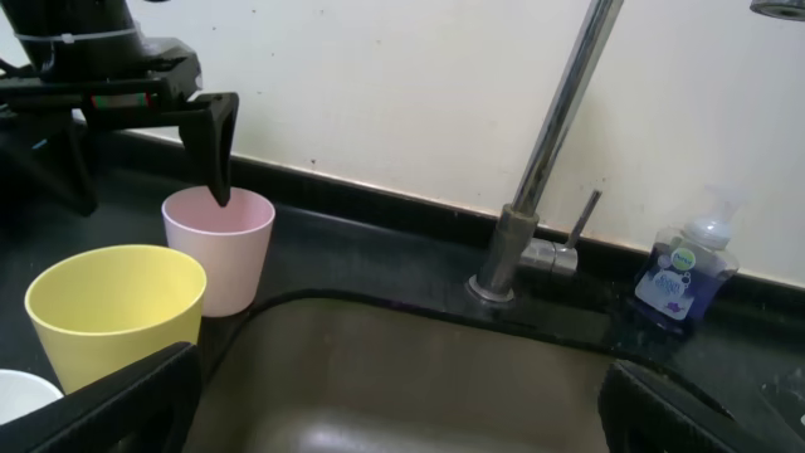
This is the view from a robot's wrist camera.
forward gap from the gripper tips along the gripper's axis to the pink cup seen at [222, 234]	15.3cm.
fingertips → the yellow cup seen at [138, 278]	22.4cm.
the faucet seen at [516, 251] left-right offset from the fingertips	Right: 9.5cm.
the pink cup seen at [222, 234] offset left or right of the gripper	Left: 13.2cm.
the faucet seen at [516, 251] forward offset from fingertips along the gripper's axis	26.8cm.
